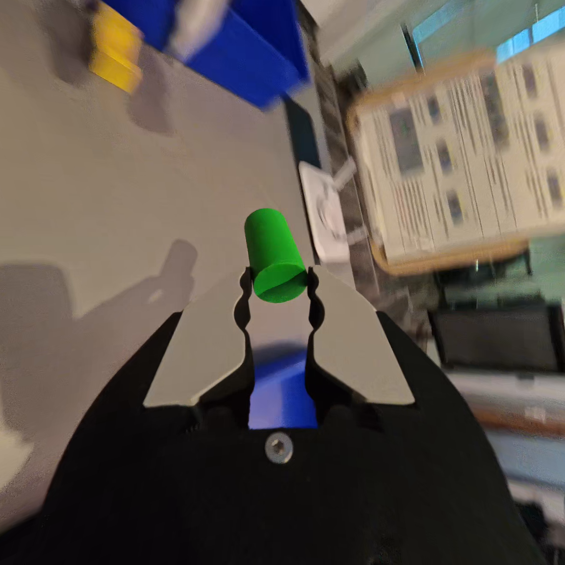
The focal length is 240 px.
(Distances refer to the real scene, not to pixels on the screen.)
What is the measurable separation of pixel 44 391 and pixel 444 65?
0.670 m

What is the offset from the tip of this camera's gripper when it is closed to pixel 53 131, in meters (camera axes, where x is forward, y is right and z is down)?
(0.069, -0.206, -0.129)

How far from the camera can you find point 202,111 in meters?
0.347

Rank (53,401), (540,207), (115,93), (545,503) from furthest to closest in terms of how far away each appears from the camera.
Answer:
(545,503), (540,207), (115,93), (53,401)

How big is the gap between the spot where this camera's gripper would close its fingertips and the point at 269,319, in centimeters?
24.6

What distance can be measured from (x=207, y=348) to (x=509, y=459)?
0.976 meters

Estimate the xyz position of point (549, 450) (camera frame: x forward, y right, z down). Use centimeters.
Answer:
(57.7, 65.0, 40.8)

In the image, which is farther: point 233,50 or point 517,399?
point 517,399

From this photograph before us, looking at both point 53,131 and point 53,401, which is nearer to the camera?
point 53,401

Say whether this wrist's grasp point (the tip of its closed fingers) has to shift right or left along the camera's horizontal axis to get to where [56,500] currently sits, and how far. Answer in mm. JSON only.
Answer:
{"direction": "left", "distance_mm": 43}

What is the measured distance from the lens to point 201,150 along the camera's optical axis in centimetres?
33.5

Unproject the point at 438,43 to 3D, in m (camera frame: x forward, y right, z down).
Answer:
(3.357, 2.202, -3.390)

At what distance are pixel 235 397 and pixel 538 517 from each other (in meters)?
2.643

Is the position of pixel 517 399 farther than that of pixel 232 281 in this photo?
Yes

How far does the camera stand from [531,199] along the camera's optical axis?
363mm

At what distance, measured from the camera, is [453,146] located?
391 millimetres

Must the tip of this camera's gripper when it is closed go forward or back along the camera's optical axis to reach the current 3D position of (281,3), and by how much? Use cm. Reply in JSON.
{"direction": "forward", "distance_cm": 26.5}

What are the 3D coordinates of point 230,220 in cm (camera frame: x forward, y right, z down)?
(35.4, -7.7, -9.3)

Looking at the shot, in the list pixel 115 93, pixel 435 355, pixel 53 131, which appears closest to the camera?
pixel 53 131

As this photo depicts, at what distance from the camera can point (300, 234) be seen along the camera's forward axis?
1.596 feet

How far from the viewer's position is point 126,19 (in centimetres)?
25.3

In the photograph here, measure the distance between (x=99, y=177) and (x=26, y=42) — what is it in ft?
0.392

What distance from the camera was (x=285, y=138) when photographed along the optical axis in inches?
19.93

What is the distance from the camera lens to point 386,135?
16.61 inches

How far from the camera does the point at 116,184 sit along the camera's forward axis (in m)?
0.246

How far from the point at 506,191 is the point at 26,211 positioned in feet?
1.944

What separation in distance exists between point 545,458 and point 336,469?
0.940 metres
